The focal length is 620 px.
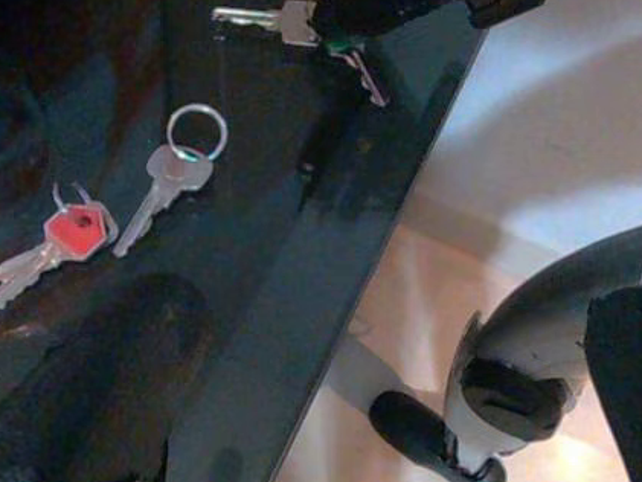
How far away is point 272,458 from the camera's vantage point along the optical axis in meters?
0.21

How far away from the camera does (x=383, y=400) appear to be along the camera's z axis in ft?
2.66

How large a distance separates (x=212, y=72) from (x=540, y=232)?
2.394ft

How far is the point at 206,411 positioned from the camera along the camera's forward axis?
0.22 meters

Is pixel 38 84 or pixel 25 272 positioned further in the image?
pixel 38 84

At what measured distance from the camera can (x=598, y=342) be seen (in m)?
0.10

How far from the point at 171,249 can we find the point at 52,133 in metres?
0.07

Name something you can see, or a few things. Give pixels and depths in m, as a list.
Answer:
- red-capped key (69, 231): 0.230 m
- ringed silver key (171, 174): 0.246 m

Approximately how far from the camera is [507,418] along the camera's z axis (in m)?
0.50

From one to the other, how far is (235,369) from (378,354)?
0.63 metres

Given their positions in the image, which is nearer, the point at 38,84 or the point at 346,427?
the point at 38,84

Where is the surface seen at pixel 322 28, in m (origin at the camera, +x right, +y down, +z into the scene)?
(0.001, -0.093, 0.274)

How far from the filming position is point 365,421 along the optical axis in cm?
81.1

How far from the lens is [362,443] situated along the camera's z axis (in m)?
0.80

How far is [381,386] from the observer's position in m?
0.82

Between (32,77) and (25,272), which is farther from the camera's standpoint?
(32,77)

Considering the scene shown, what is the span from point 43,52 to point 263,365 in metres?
0.16

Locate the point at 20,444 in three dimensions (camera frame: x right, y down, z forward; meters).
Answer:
(-0.029, 0.020, 0.060)
